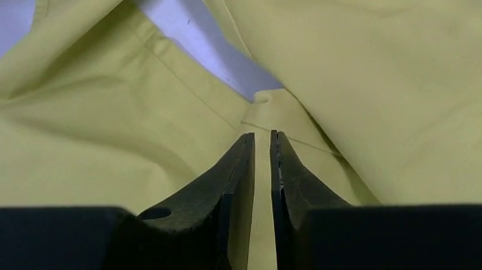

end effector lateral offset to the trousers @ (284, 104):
1 cm to the right
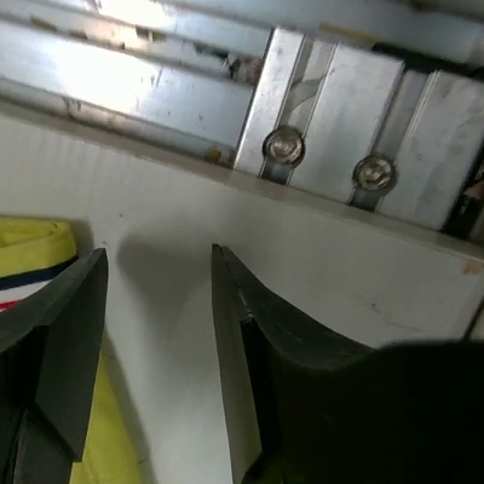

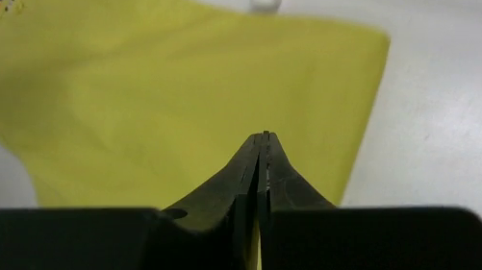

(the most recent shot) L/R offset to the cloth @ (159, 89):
12 cm to the left
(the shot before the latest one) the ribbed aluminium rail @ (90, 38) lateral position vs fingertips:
2 cm to the left
